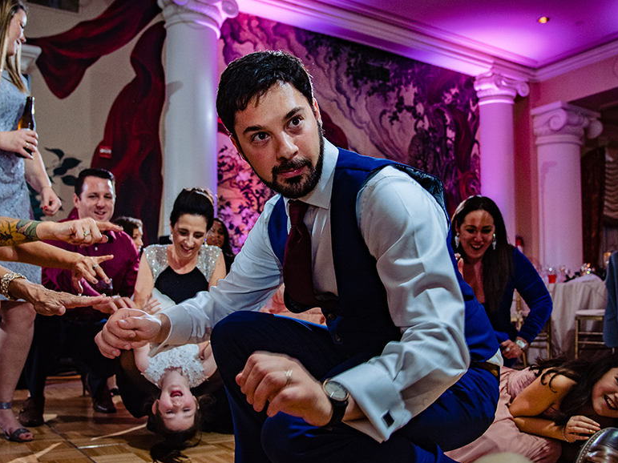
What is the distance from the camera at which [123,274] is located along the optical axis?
3275mm

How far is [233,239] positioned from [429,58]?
349 centimetres

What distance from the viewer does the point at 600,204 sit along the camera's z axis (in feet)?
29.9

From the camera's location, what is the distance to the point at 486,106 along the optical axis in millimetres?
7880

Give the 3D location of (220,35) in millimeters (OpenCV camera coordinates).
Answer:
(-871, -1919, 5761)

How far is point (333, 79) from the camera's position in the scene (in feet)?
21.8

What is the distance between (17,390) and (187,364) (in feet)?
7.04

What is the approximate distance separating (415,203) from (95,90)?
15.1 feet

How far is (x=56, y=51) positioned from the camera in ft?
16.0

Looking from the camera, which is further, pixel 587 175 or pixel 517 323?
pixel 587 175

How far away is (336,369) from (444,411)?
225mm

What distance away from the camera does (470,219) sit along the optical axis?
296 cm

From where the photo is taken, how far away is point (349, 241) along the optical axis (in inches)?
46.9

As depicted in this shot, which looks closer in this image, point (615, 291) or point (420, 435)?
point (420, 435)

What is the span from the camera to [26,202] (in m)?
2.54

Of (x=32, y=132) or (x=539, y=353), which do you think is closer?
(x=32, y=132)

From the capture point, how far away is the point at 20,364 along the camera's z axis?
8.05ft

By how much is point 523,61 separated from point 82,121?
5779 mm

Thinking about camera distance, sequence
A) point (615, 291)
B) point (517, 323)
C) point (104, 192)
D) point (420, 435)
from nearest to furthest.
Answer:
1. point (420, 435)
2. point (104, 192)
3. point (615, 291)
4. point (517, 323)

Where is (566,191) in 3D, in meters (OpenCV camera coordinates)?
(3.33, -0.53, 7.92)

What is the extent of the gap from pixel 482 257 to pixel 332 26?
416cm

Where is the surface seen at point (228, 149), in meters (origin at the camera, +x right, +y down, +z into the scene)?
(-0.79, -0.81, 5.86)

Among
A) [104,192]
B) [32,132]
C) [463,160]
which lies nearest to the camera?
[32,132]
